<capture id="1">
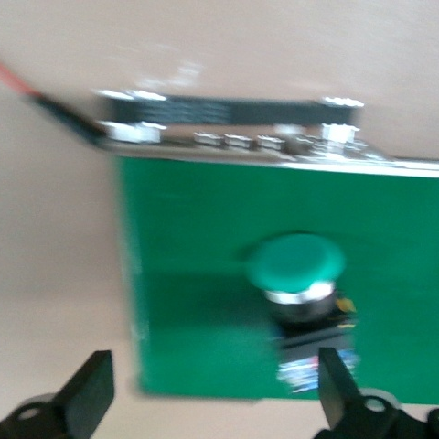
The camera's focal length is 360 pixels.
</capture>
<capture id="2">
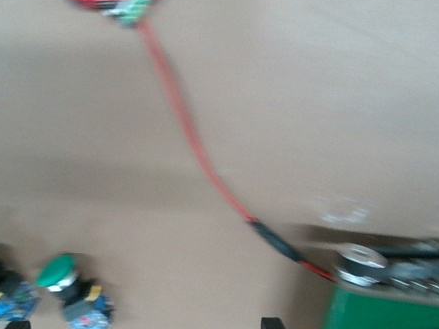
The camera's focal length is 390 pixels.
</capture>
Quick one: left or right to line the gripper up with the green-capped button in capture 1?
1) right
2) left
1
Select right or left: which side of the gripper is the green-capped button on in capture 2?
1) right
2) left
2
